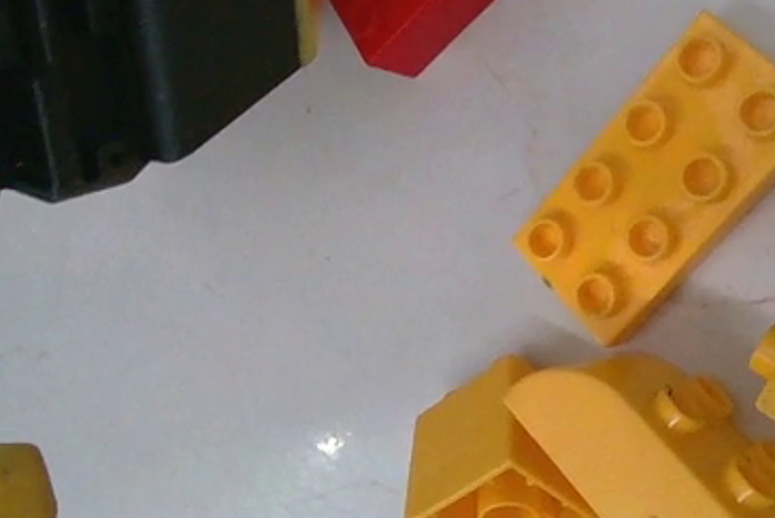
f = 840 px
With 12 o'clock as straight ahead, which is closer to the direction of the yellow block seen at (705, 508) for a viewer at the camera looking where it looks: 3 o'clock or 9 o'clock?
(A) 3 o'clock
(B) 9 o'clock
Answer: A
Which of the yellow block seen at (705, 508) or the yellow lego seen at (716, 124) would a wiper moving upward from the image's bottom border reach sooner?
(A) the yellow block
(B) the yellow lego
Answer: A
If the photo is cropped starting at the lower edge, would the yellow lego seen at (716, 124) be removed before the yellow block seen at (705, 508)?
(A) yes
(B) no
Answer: B
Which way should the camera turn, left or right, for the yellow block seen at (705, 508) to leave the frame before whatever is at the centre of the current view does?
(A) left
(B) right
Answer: A
